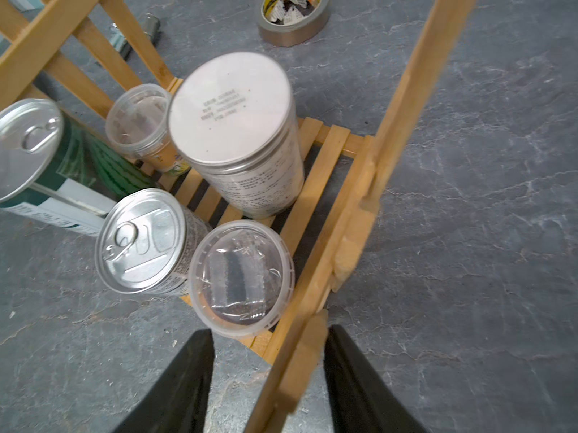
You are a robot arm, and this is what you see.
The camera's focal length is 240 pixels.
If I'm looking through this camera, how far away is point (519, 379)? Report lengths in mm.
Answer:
193 mm
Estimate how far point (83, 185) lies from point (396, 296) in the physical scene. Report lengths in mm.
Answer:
265 mm
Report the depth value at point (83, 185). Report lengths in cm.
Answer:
16.7 cm
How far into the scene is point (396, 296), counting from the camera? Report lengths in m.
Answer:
0.219 m
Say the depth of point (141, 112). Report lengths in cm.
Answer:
23.4 cm
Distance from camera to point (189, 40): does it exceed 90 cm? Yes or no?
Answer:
no
